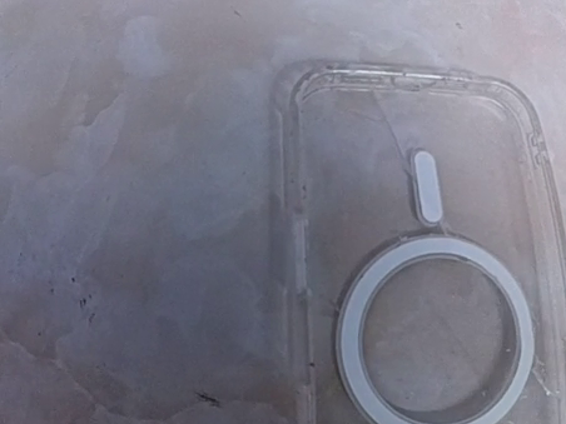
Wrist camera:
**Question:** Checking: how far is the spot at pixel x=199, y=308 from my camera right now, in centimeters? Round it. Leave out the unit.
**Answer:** 10

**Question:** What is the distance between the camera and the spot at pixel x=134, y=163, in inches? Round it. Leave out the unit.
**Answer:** 4

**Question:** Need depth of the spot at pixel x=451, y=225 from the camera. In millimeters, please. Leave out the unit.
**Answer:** 117

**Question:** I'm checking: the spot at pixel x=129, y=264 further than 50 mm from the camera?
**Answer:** Yes.

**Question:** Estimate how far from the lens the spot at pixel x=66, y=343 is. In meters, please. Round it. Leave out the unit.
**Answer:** 0.10

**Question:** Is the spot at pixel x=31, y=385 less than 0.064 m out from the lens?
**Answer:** No.

